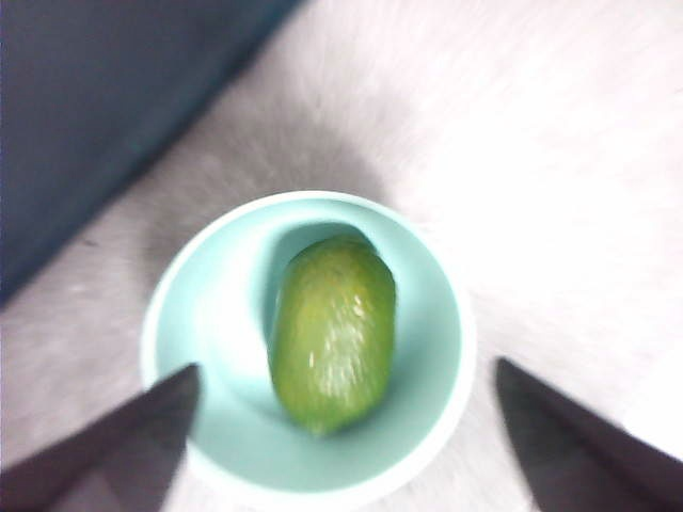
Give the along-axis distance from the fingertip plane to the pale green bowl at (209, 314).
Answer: 10.2 cm
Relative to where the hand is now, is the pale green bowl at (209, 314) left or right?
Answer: left
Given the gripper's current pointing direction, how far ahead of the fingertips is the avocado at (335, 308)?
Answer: 6.4 cm
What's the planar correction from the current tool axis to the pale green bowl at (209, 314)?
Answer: left 6.8 cm / down 3.6 cm
